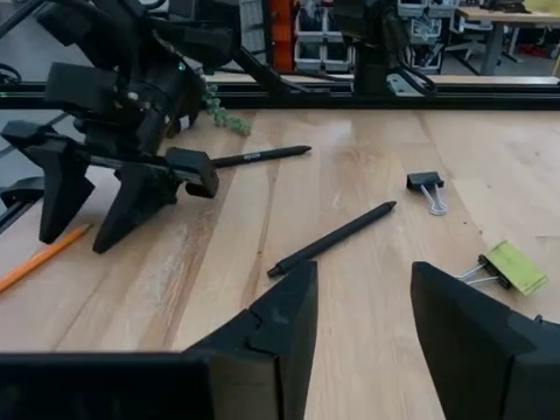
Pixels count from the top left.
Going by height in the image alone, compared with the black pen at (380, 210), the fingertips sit lower.
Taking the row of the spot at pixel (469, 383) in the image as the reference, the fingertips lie above it.
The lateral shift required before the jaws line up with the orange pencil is 24.2 cm to the left.
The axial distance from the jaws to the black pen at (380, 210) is 22.9 cm.
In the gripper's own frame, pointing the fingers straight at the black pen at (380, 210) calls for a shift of 3.8 cm to the right and 6.5 cm down.
